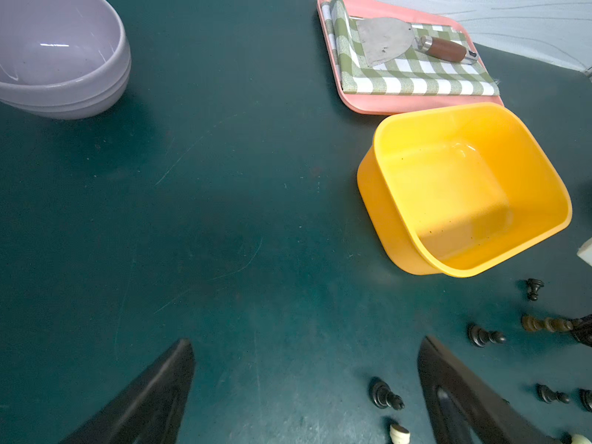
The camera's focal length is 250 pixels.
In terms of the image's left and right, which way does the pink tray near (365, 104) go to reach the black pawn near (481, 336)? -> Right.
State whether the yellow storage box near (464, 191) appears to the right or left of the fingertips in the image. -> Right.
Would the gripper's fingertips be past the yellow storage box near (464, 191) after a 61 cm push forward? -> Yes.
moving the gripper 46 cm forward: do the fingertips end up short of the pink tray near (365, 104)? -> No.
